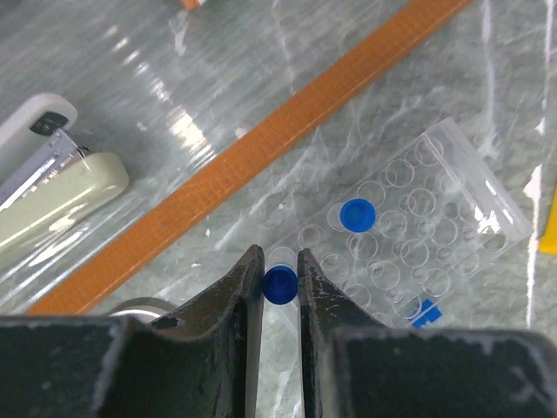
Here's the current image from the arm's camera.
[request] In this picture, how far from the camera is the spot at pixel (x=191, y=260), in centimetres?
[reply] 23 cm
[request] the depth at the spot at pixel (x=488, y=286), in centimetres?
[reply] 22 cm
[request] how about the spot at pixel (x=415, y=16), is it farther than 10 cm from the camera
[reply] yes
[request] What's the camera's distance to the spot at pixel (x=14, y=88), in centimetres?
[reply] 23 cm
[request] What's the distance to the spot at pixel (x=104, y=124) from the camera position, in centimetres?
[reply] 23 cm
